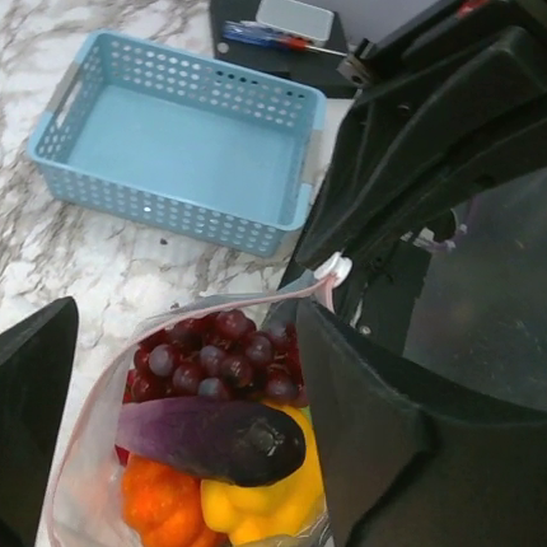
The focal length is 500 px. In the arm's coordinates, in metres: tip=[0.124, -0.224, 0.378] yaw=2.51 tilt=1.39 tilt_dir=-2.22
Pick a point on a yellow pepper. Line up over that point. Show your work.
Yellow pepper: at (251, 514)
Where the gripper would land: (162, 419)
Gap right in the image ≈ 0.054 m
Gap up in the image ≈ -0.050 m
Image right, in the arm's axes = (cos(yaw), sin(yaw)) = (cos(2.51), sin(2.51)) = (-0.807, 0.590)
Image up, in the arm's axes = (-sin(yaw), cos(yaw)) = (-0.590, -0.807)
Move = gap right × image right + gap up × image up = 0.054 × (-0.807, 0.590) + (-0.050) × (-0.590, -0.807) = (-0.014, 0.072) m
Target = tip + move = (0.124, -0.224) + (-0.014, 0.072) = (0.110, -0.152) m
Length of the move = √((-0.014)² + 0.072²) = 0.073 m
Lined up before the move (within 0.02 m)? 0.073 ≥ 0.02, so no
